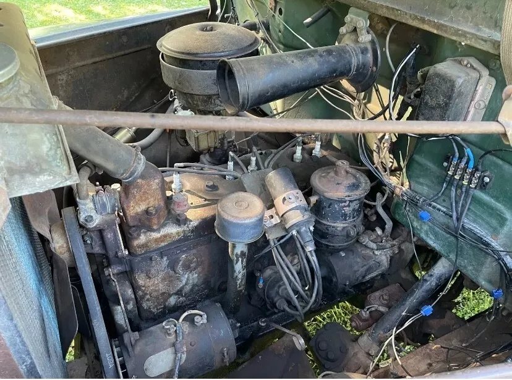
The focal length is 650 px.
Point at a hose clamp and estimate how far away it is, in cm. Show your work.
Pixel: (135, 168)
Opposite edges: (127, 183), (141, 154)
Span in pixels = √((141 − 127)² + (183 − 154)²) = 32 px
True span ≈ 6.1 cm
Depth = focal length × true span ÷ span in pixels = 650 × 6.1 ÷ 32 = 123.9 cm
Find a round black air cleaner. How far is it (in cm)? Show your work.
Pixel: (202, 59)
Opposite edges: (171, 88), (237, 26)
Span in pixels = √((237 − 171)² + (88 − 26)²) = 91 px
True span ≈ 19.7 cm
Depth = focal length × true span ÷ span in pixels = 650 × 19.7 ÷ 91 = 140.7 cm
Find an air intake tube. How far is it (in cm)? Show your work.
Pixel: (296, 72)
Opposite edges: (219, 88), (379, 56)
Span in pixels = √((379 − 219)² + (88 − 56)²) = 163 px
True span ≈ 31.4 cm
Depth = focal length × true span ÷ span in pixels = 650 × 31.4 ÷ 163 = 125.2 cm
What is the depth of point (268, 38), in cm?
174.3
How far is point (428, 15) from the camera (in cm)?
118.8
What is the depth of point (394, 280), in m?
1.537
